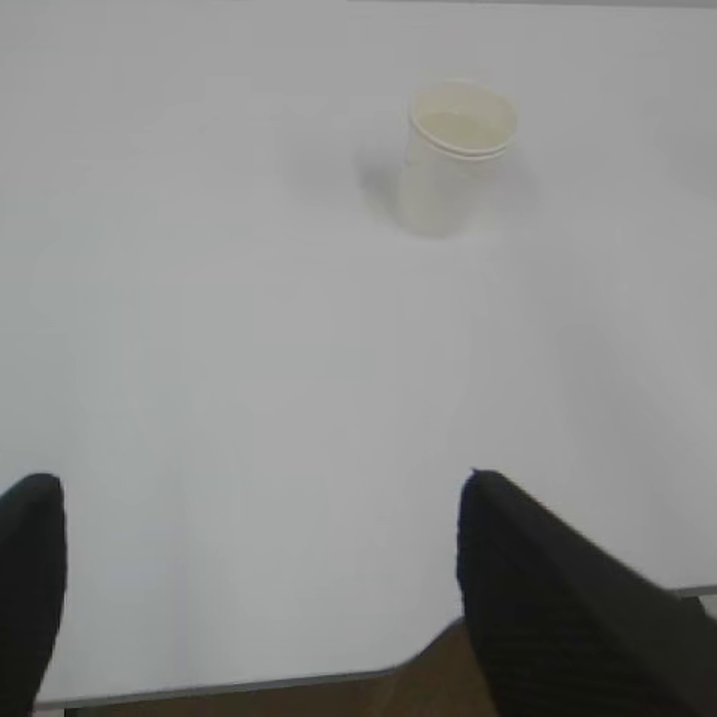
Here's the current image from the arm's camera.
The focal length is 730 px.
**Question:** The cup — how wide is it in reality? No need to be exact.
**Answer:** 5 centimeters.

